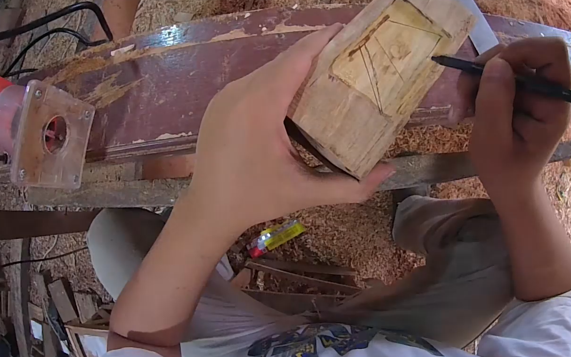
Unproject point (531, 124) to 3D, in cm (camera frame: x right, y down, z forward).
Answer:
(15.1, -3.0, 12.9)

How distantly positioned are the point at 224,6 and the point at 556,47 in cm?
83.1

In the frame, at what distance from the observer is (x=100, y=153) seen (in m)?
0.239

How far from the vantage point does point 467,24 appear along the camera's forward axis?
0.171 meters

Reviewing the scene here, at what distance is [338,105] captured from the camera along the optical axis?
0.565ft

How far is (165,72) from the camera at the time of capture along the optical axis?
0.233 meters

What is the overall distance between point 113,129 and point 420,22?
0.911 feet

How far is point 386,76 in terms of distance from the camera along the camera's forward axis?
0.579ft

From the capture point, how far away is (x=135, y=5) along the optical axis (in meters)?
0.383

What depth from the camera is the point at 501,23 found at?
239 mm

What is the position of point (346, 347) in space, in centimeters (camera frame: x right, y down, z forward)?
(5.7, 18.9, 27.6)

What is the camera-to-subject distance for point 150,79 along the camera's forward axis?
234mm

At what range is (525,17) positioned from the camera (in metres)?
0.619

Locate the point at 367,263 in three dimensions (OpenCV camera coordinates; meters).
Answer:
(0.240, 0.261, 0.827)
